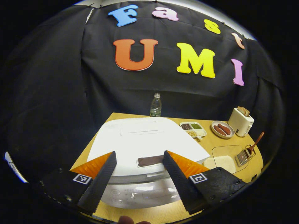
Question: Is it the dark release button at pixel <150, 161> or pixel <74, 134> that's farther from the camera? Tell me briefly.
Answer: Pixel <74, 134>.

Question: Is it pixel <99, 79> or pixel <85, 169> that's farther from the camera? Tell me briefly.
Answer: Pixel <99, 79>.

Question: Is it pixel <93, 84> or pixel <218, 160> that's farther from the camera? Tell me briefly.
Answer: Pixel <93, 84>.

Question: Is pixel <117, 88> in excess of 10 in from the lens?
Answer: yep

Question: What's the distance to pixel <89, 135> from the camera position (inches)? Tell me briefly.
Answer: Around 26.2 in.

Question: How far is it from the dark release button at pixel <150, 161> over to pixel <74, 134> (inches)? Tell me briefly.
Answer: Somewhere around 25.9 in.

